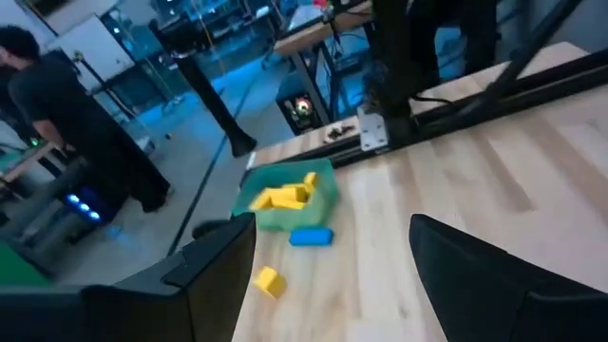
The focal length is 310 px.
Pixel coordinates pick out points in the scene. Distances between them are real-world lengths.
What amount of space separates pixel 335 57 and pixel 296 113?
101.2 centimetres

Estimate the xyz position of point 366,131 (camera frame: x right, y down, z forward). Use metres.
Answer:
(0.127, -0.090, 0.655)

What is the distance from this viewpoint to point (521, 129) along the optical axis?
19.62 inches

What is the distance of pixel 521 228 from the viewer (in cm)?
37.9

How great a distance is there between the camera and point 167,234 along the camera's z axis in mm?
2422

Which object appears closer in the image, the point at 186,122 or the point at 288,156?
the point at 288,156

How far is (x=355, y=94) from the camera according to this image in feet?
7.546

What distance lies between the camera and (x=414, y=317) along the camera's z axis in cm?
35.7

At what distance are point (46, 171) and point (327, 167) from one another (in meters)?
3.655

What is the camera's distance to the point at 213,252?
0.073 m

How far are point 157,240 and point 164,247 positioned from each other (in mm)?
171

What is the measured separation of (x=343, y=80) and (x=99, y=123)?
2047mm

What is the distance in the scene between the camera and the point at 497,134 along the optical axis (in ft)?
1.689

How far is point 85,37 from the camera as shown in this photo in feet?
12.821

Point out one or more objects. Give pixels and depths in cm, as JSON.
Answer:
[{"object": "green tray", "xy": [289, 198], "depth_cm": 58.6}, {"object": "blue block", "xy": [311, 237], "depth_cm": 50.9}, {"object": "yellow cube", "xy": [269, 281], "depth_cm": 45.5}]

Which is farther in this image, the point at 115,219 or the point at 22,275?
the point at 115,219

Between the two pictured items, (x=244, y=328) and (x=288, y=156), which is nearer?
(x=244, y=328)

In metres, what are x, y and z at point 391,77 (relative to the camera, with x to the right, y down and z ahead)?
(0.139, -0.158, 0.502)
